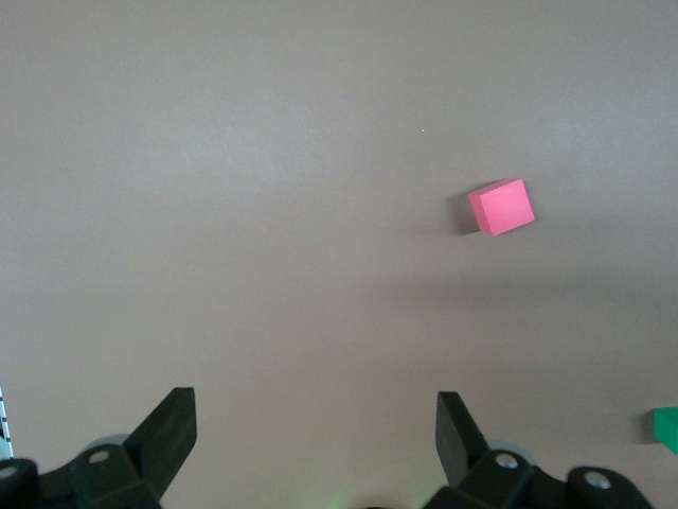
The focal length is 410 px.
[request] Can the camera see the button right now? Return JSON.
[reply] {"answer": false}
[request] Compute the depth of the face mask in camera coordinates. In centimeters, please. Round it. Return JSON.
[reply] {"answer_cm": null}
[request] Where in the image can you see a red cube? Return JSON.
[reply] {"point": [501, 206]}
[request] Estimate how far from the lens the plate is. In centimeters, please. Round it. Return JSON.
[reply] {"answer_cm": null}
